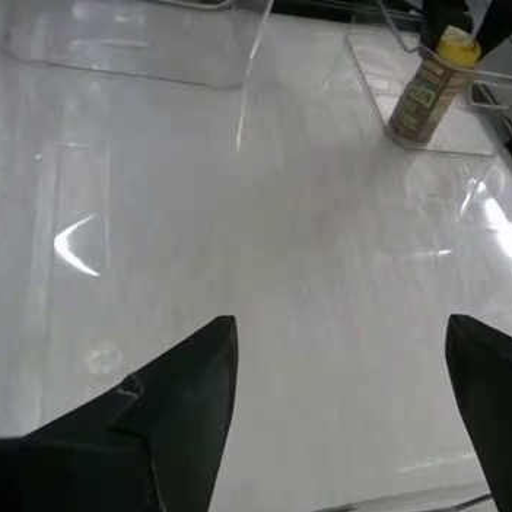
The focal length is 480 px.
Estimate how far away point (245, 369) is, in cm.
31.5
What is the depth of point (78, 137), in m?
0.394
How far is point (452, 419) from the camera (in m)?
0.336
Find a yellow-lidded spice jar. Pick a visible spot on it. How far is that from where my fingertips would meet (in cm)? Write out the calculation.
Where the fingertips would meet: at (353, 342), depth ≈ 10.9 cm
Yellow-lidded spice jar: at (438, 82), depth ≈ 44.7 cm
Forward = object depth - fingertip depth = 44.7 - 10.9 = 33.8 cm
Right of the fingertips ≈ 11.3 cm
Down from the fingertips ≈ -18.8 cm
Total distance = √(forward² + right² + down²) = √(33.8² + 11.3² + (-18.8)²) = 40.3 cm
